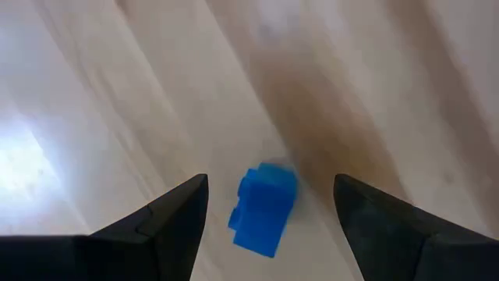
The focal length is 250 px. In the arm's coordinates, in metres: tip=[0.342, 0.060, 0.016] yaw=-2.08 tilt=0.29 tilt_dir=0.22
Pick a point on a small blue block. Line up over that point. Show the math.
Small blue block: at (265, 208)
Going straight down, the gripper lands at: (275, 184)
Offset right in the picture ≈ -0.004 m
Offset up in the picture ≈ -0.011 m
Picture right, in the arm's axes = (cos(yaw), sin(yaw)) = (cos(-2.08), sin(-2.08)) = (-0.487, -0.873)
Picture up, in the arm's axes = (-sin(yaw), cos(yaw)) = (0.873, -0.487)
Move = offset right * picture right + offset up * picture up = -0.004 * (-0.487, -0.873) + (-0.011) * (0.873, -0.487) = (-0.008, 0.009) m
Goal = tip + move = (0.342, 0.060) + (-0.008, 0.009) = (0.334, 0.069) m
Distance to move = sqrt((-0.008)^2 + 0.009^2) = 0.012 m
Already lined up (within 0.02 m)? 0.012 < 0.02, so yes
